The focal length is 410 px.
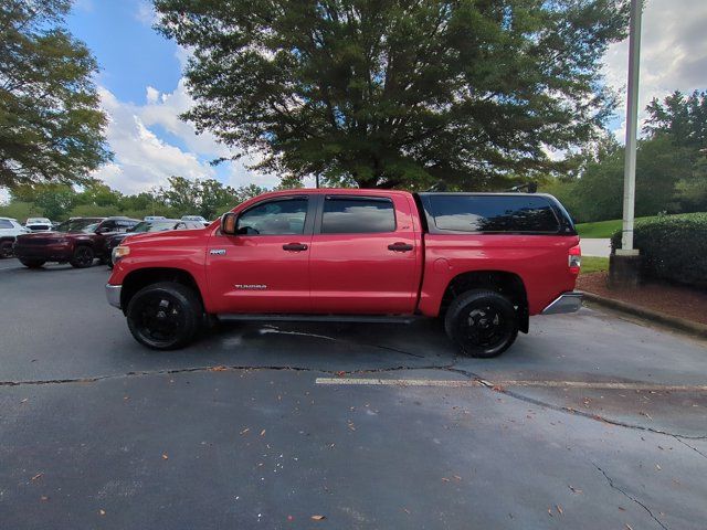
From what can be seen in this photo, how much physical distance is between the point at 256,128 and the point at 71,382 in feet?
39.8

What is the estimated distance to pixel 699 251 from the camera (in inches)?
276

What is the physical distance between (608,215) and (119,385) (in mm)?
59728

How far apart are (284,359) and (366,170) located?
8.22 metres

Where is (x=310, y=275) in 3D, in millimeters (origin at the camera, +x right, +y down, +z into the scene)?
(-488, 120, 4676)

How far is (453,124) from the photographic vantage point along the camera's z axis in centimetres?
1191

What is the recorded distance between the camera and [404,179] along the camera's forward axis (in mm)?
12477

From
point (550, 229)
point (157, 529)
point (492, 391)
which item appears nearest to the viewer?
point (157, 529)

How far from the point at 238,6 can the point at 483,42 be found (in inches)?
249

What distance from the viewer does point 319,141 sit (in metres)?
12.4

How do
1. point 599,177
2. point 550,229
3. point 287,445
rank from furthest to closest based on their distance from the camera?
point 599,177 > point 550,229 > point 287,445

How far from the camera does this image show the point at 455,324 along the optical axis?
4.73 metres

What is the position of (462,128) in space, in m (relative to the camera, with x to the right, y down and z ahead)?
(3.20, -4.01, 11.98)

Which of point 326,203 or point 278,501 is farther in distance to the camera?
point 326,203

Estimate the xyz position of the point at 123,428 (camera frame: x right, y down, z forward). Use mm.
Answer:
(-1765, 1257, 3125)

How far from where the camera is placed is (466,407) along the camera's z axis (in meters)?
3.57

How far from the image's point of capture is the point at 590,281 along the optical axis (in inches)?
366

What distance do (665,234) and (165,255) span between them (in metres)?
8.59

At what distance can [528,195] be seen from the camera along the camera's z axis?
4.86 meters

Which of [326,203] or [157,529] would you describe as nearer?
[157,529]

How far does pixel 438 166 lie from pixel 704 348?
935cm

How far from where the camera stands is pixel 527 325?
16.1 feet

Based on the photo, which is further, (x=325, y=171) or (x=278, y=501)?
(x=325, y=171)
